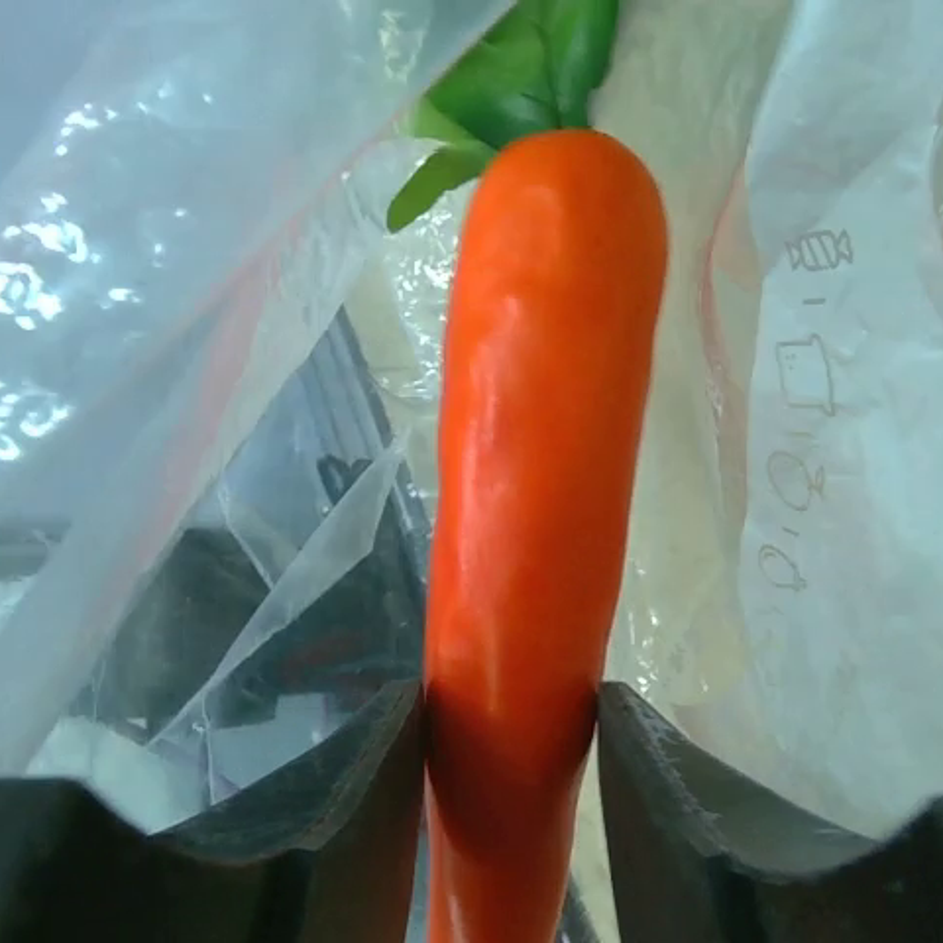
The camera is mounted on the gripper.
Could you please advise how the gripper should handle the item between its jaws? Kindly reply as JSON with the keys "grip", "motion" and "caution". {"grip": "gentle but firm, with the jaws on opposite sides", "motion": "lift slowly and keep it steady", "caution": "the surface is smooth and shiny, so it may slip"}
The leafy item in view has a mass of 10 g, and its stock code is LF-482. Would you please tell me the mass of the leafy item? The leafy item has a mass of 10 g.
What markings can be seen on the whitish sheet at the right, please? Small line drawings, including a wrapped sweet
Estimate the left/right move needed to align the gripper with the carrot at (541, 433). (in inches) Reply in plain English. Measured sideways from the fingers, the position of the carrot at (541, 433) is 0.2 inches to the right.
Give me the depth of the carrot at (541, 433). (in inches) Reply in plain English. Seen from the camera, the carrot at (541, 433) lies at a depth of 4.4 inches.
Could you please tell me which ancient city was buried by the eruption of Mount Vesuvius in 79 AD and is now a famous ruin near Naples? The city was Pompeii, although nearby Herculaneum was buried as well.
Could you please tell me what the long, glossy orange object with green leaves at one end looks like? A toy-like carrot
